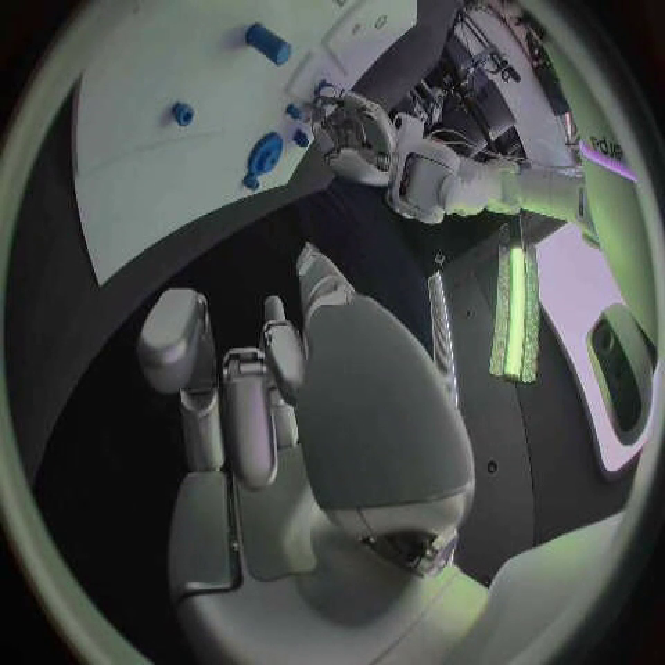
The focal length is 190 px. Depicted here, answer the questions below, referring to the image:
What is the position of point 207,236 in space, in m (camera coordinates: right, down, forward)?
(-0.215, -0.138, 0.278)

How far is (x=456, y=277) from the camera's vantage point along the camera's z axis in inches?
79.83

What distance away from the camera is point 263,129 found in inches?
7.10

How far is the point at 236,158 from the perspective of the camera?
185 mm

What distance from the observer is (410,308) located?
171.2cm

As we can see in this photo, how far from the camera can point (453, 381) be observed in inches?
57.36

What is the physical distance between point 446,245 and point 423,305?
90.4 centimetres

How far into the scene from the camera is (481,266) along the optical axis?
174.1 centimetres

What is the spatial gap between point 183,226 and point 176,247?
3.1 cm

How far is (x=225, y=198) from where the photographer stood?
0.23 m

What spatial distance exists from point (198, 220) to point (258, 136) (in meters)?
0.13

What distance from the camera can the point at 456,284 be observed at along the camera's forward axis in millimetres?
1977

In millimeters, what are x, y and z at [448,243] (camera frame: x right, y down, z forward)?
(1642, -973, 2129)

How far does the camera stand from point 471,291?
172.8cm

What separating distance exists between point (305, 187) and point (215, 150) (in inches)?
17.74

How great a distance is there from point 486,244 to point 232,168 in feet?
9.14

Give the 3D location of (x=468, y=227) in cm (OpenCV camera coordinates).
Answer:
(189.9, -112.4, 194.1)
